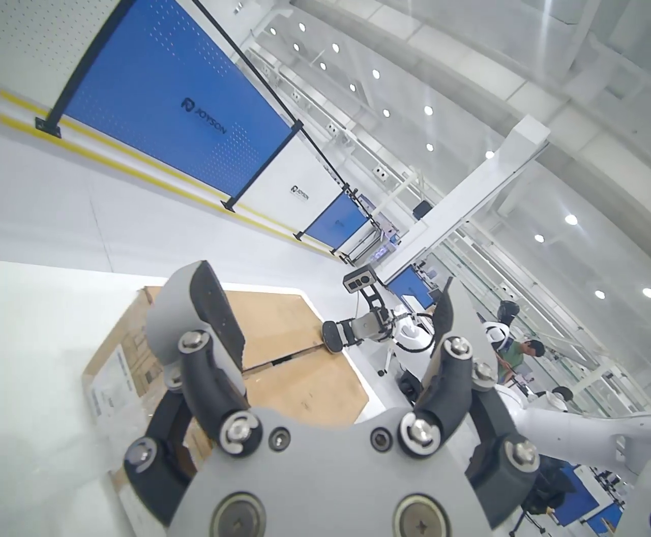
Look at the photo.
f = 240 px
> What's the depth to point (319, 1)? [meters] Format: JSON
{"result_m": 7.199}
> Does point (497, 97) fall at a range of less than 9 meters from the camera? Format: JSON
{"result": true}
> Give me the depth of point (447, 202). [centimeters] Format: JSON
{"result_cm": 667.2}
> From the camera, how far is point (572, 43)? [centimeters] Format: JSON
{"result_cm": 437.7}
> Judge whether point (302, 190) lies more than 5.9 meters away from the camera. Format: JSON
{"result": false}
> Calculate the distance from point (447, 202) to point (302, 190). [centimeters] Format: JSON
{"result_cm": 514.0}
